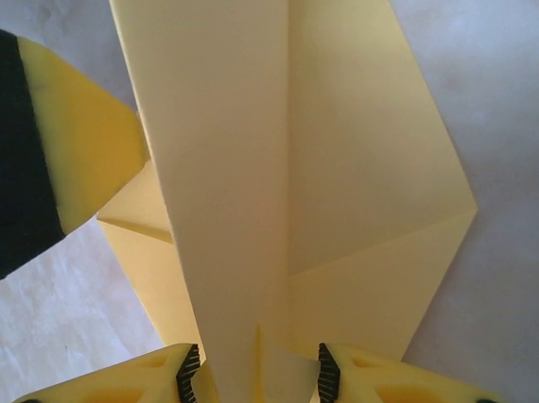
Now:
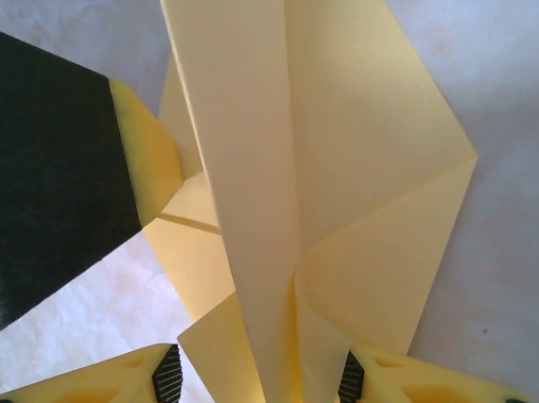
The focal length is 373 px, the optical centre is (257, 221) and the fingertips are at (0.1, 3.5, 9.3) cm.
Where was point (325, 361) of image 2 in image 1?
[290, 391]
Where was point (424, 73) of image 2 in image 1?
[432, 108]
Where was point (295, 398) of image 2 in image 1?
out of view
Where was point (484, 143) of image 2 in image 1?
[486, 195]
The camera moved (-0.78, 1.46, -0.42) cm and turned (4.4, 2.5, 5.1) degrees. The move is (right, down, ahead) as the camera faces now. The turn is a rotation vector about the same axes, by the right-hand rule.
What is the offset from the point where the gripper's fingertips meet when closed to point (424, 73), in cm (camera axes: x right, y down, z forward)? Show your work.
In image 1: (432, 108)
Lens distortion: small
Corrected for the turn = (432, 108) rotated by (-4.4, -2.5, -5.1) degrees = (400, 127)
Parallax in y = 127 - 73 = 54 px
Pixels from centre = 127 - 221 = -94 px
Depth = (focal length * move down - pixels from centre * move ahead) / parallax = (373 * 1.46 - (-94) * (-0.42)) / 54 = (544.58 - 39.48) / 54 = 505.1 / 54 = 9.4 cm
Right of the camera = (x - centre x) * depth / focal length = (424 - 257) * 9.4 / 373 = 4.2 cm
Down from the camera = (y - centre y) * depth / focal length = (73 - 221) * 9.4 / 373 = -3.7 cm
Offset = (right, down, depth) - fingertips = (4.2, -3.7, 9.4) - (0.1, 3.5, 9.3) = (4.1, -7.2, 0.1) cm
Is that point where the fingertips would close? no
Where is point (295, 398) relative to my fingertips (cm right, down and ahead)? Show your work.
In image 1: out of view, so can't triangulate
Estimated depth: about 9.7 cm
Right of the camera = (x - centre x) * depth / focal length = (295 - 257) * 9.7 / 373 = 1.0 cm
Down from the camera = (y - centre y) * depth / focal length = (398 - 221) * 9.7 / 373 = 4.6 cm
Offset = (right, down, depth) - fingertips = (1.0, 4.6, 9.7) - (0.1, 3.5, 9.3) = (0.9, 1.1, 0.4) cm
Is that point where the fingertips would close? maybe
